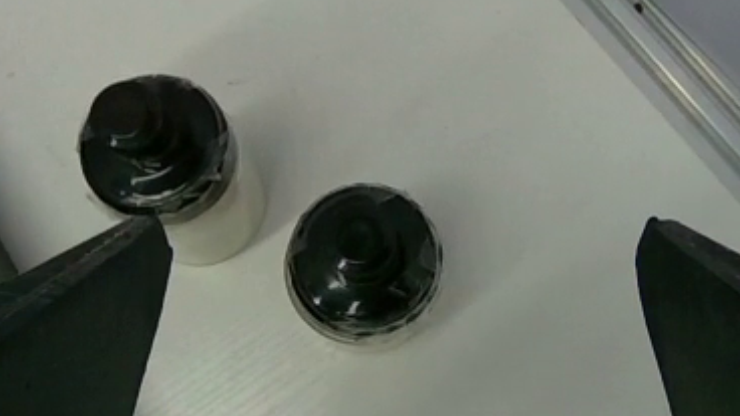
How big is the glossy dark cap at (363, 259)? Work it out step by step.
Real span ~ 5.8 cm
Edge pixels: (363, 185), (363, 342)
Span in pixels = 342 - 185 = 157 px
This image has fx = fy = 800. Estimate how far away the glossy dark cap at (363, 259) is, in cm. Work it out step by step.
Distance from the camera = focal length * real span / span in pixels = 800 * 5.8 / 157 = 29.6 cm
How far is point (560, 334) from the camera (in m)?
0.394
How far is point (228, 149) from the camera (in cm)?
31.4
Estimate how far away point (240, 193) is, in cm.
34.8
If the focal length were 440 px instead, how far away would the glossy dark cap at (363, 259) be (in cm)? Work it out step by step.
Distance from the camera = focal length * real span / span in pixels = 440 * 5.8 / 157 = 16.3 cm
